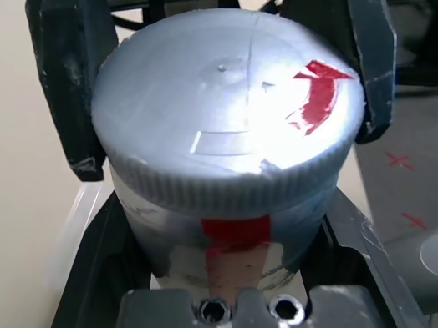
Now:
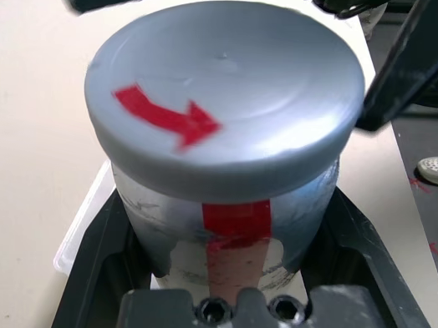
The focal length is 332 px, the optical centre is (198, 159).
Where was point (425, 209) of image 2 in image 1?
[411, 187]
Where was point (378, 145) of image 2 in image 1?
hidden
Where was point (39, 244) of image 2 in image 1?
[25, 264]
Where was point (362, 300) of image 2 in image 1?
on the gripper
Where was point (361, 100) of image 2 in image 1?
on the gripper
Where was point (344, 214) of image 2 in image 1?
on the gripper
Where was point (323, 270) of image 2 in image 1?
on the gripper
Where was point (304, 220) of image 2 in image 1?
on the gripper
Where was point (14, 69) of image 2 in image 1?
out of view
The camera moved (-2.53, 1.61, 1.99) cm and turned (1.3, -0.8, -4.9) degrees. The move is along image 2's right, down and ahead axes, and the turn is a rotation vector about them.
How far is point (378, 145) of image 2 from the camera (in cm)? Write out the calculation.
In image 1: hidden, so can't triangulate
Depth by eye ≈ 34.1 cm
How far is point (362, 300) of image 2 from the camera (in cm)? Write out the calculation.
In image 1: it moves with the camera, so can't triangulate
Depth by eye ≈ 6.8 cm
